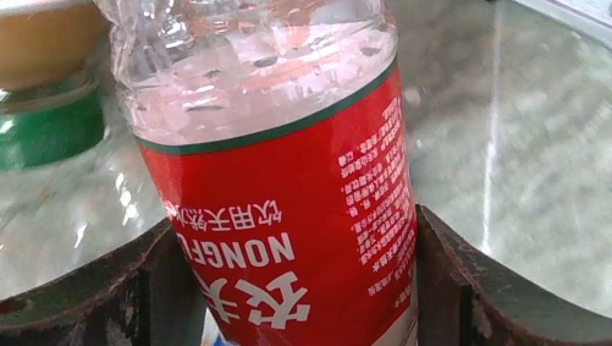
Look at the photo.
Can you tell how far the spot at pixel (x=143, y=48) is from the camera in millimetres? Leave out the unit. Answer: 92
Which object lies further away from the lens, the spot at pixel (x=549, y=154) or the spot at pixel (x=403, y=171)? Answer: spot at pixel (x=549, y=154)
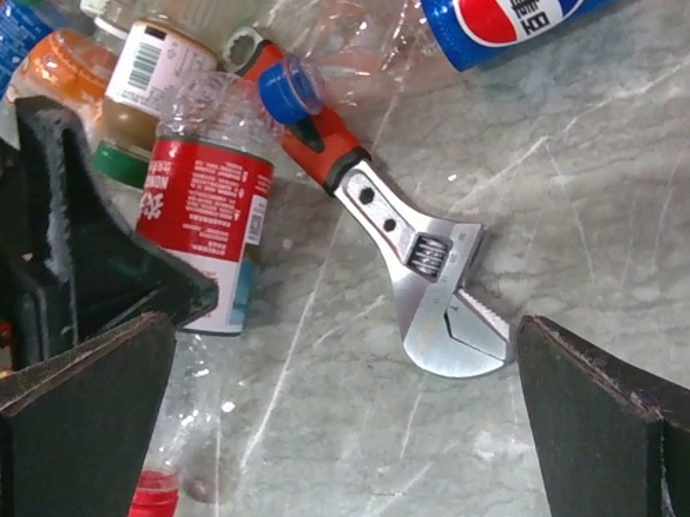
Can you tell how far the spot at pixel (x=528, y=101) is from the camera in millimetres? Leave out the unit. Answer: 273
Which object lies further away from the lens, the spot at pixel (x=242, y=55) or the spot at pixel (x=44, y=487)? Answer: spot at pixel (x=242, y=55)
